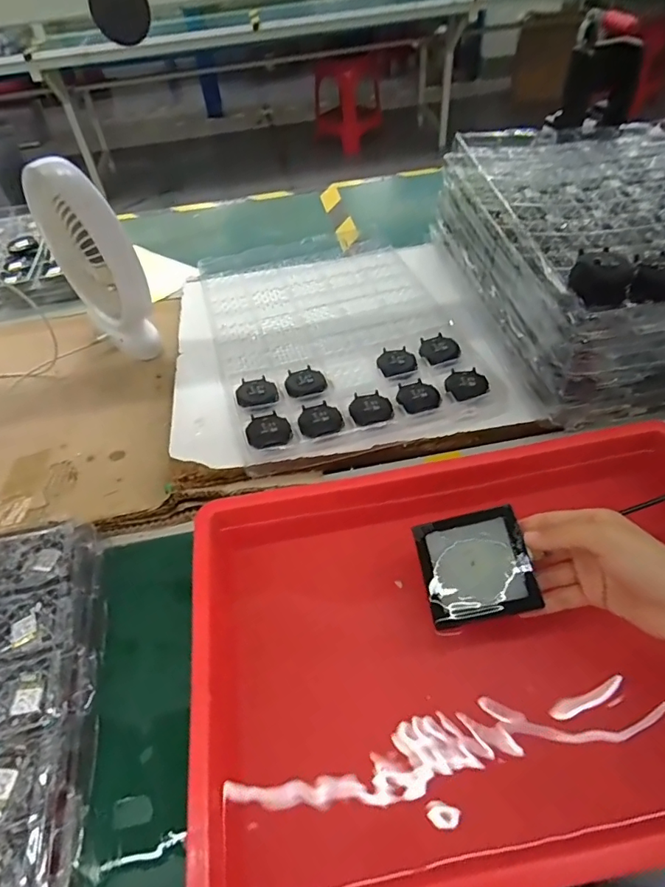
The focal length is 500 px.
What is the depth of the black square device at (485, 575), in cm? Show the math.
Edge pixels: (424, 581), (530, 555)
Real span ≈ 8.3 cm
Apparent span = √((530 - 424)² + (581 - 555)²) = 109 px
Depth = focal length × real span / apparent span = 500 × 8.3 / 109 = 38.1 cm
